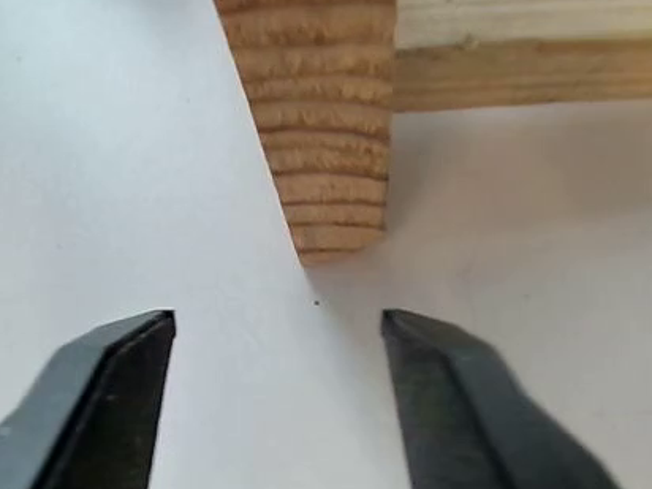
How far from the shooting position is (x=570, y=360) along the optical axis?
122mm

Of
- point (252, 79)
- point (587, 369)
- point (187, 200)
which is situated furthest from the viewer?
point (187, 200)

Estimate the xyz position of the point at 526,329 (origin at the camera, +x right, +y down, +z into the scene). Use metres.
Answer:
(0.051, 0.022, 0.126)

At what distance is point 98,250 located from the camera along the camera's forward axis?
0.462ft

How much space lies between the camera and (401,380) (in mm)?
91

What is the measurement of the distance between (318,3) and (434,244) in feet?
0.245

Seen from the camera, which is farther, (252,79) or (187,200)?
(187,200)

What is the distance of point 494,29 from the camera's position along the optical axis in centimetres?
12.4

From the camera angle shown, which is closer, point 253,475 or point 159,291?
point 253,475

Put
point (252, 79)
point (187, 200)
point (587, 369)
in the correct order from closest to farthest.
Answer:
point (252, 79)
point (587, 369)
point (187, 200)

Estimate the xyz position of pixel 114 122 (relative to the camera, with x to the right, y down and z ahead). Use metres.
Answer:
(-0.072, -0.041, 0.164)

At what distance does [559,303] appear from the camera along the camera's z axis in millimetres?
128

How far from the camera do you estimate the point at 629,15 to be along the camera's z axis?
136 mm

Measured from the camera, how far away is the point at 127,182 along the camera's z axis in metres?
0.152

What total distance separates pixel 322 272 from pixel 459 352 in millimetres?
68

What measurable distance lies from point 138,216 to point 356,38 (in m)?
0.090

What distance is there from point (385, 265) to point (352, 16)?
68mm

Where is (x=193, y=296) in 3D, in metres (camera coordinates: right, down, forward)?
(-0.038, 0.015, 0.133)

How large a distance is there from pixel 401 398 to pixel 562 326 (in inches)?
2.27

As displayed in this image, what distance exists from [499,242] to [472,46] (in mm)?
50

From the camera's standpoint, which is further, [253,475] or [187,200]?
[187,200]

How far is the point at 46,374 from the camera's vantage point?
6.6cm

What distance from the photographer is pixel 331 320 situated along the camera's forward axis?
0.424 ft
